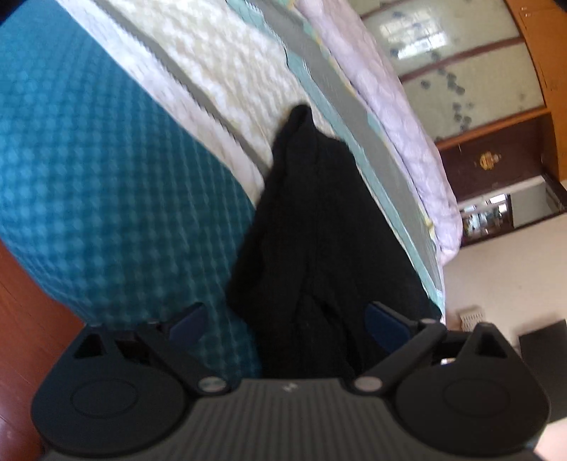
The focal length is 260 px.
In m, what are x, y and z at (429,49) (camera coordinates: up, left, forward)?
(1.558, -1.116, 1.454)

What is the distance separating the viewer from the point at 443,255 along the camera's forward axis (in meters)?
1.307

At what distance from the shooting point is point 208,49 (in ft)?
0.778

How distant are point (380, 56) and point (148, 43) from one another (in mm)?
1298

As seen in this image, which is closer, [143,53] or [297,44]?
[143,53]

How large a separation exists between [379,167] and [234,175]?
537 millimetres

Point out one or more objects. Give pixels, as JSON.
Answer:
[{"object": "black pants", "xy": [319, 227]}]

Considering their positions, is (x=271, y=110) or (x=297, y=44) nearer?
(x=271, y=110)

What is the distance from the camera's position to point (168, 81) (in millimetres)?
183

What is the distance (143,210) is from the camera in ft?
0.472

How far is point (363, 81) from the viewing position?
2.776ft

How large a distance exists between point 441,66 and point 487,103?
534mm

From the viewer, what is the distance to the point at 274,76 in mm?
342

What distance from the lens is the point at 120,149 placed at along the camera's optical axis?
0.137 meters

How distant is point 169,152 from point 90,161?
0.063 meters

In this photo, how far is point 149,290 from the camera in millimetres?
136

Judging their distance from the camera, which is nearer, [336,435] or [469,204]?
[336,435]

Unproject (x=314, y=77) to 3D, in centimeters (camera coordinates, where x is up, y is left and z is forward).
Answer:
(35.6, -5.2, 48.3)
